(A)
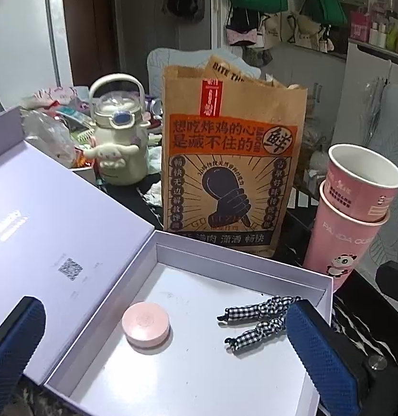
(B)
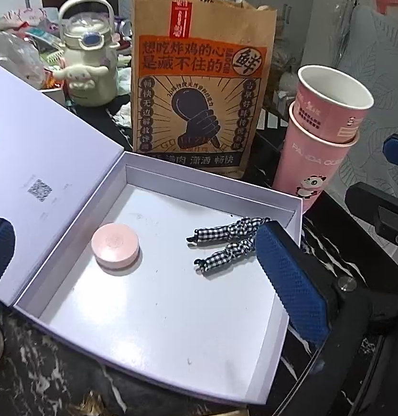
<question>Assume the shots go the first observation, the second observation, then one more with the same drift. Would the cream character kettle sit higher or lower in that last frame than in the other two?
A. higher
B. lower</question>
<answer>A</answer>
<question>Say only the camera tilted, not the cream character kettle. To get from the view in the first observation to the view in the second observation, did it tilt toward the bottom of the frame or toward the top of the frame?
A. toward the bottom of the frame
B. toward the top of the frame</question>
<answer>A</answer>
